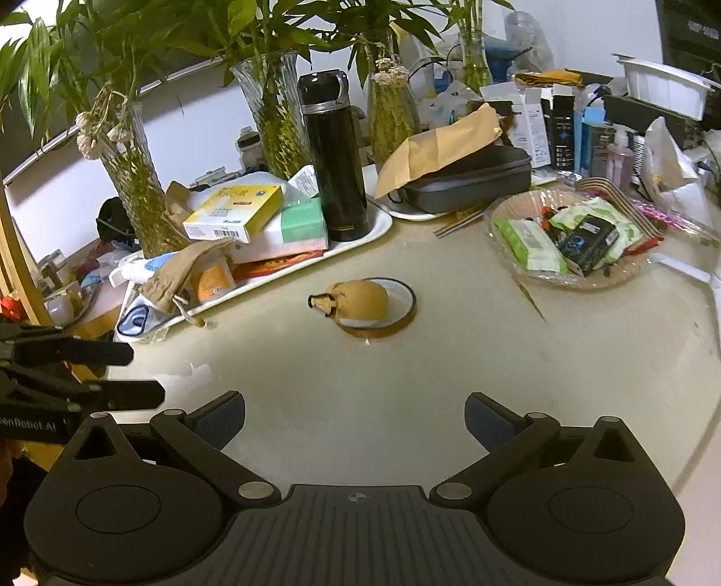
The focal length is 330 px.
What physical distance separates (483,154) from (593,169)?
0.853 feet

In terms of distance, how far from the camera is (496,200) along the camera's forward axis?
433mm

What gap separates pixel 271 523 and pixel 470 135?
0.469 m

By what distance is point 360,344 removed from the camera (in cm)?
32.8

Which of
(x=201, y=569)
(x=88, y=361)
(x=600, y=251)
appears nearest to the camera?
(x=201, y=569)

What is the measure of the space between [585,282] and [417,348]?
0.672ft

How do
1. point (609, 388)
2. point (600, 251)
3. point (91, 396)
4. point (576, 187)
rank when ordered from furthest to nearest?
1. point (576, 187)
2. point (600, 251)
3. point (609, 388)
4. point (91, 396)

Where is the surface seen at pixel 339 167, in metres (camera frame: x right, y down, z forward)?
(-0.022, -0.189, 0.412)

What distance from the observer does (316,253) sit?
0.434 meters

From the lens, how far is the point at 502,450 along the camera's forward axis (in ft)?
0.229

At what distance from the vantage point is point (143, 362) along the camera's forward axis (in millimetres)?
363

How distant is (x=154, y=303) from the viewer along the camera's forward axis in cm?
35.1

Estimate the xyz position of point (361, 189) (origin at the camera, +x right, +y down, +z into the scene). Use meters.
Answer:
(0.007, -0.169, 0.442)

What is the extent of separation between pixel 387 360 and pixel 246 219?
24.1 centimetres

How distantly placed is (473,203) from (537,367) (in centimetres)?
27.6

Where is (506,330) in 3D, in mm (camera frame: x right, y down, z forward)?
(146, 17, 305)

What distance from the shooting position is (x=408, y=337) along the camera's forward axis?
12.72 inches

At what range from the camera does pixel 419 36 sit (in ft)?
1.594

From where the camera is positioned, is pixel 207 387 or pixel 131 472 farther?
pixel 207 387

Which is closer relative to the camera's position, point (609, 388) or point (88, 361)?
point (88, 361)

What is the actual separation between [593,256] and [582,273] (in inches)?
0.93

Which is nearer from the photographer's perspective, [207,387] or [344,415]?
[344,415]

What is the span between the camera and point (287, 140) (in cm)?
48.7
